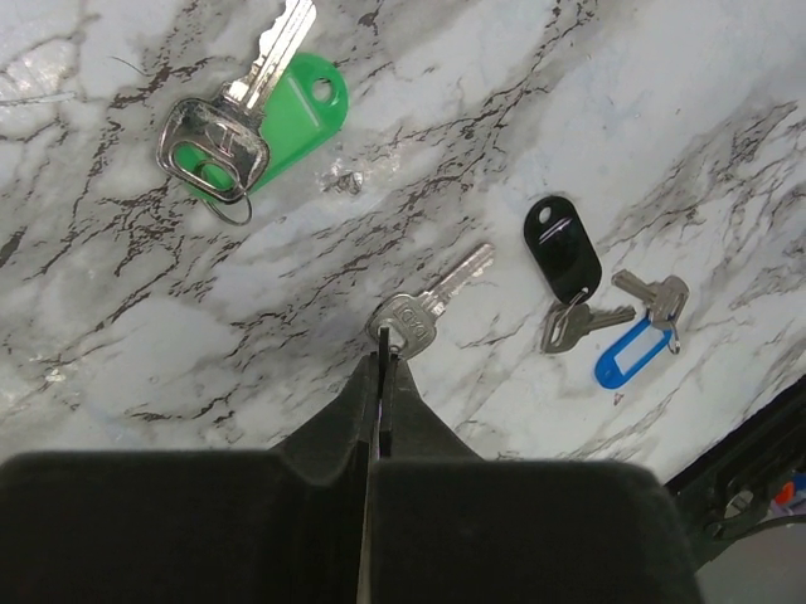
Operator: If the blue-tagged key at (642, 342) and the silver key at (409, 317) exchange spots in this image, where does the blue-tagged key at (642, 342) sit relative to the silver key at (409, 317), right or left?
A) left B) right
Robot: A
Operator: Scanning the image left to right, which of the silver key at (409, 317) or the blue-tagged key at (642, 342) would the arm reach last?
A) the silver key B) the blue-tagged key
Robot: B
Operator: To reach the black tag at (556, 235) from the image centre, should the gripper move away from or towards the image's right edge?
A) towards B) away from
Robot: A
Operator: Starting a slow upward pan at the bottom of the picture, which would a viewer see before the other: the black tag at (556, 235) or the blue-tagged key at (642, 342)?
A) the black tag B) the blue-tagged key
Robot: B
